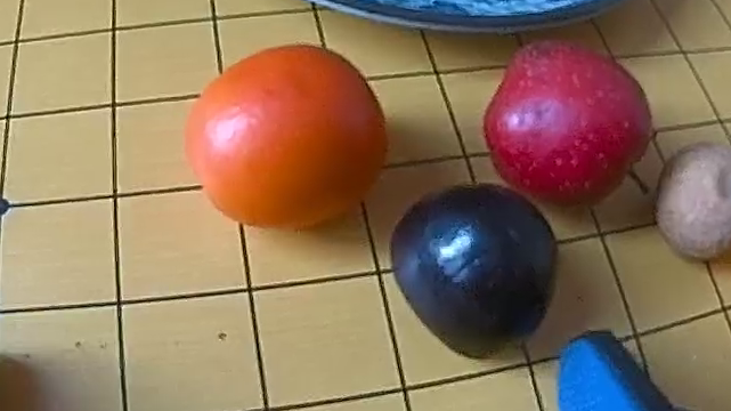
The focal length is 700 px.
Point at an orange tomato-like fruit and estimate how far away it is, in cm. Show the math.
Location: (286, 136)
Edges: (203, 189), (374, 92)
Span in pixels = sqrt((374 - 203)^2 + (189 - 92)^2) = 197 px
Physical span ≈ 3.2 cm
Distance = focal length * physical span / span in pixels = 700 * 3.2 / 197 = 11.4 cm
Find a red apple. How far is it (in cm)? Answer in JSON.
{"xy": [568, 121], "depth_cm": 11.2}
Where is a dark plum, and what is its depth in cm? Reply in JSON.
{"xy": [474, 267], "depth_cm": 9.9}
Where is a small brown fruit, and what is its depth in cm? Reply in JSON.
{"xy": [708, 201], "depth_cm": 11.1}
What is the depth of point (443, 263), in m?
0.10
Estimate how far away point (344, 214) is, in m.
0.13
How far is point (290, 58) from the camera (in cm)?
11.5
